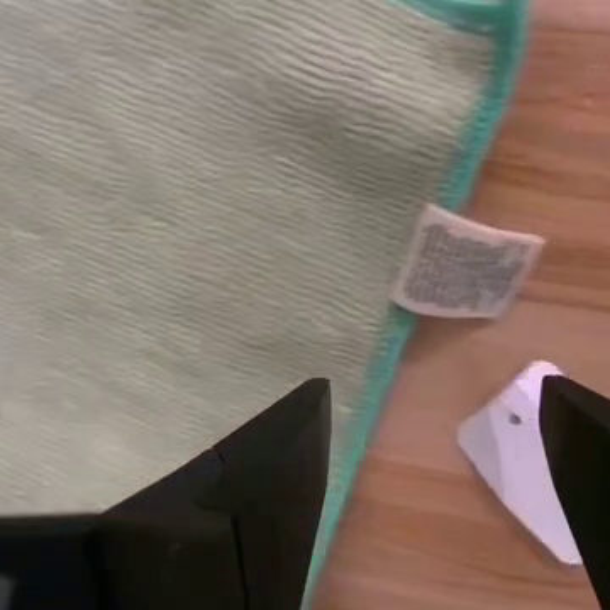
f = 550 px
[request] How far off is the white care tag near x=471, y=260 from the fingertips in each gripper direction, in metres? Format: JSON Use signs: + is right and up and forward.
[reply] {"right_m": 0.010, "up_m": 0.018, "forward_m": 0.037}
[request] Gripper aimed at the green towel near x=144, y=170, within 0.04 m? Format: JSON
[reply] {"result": false}
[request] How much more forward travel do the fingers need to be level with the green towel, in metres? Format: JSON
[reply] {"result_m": 0.053}
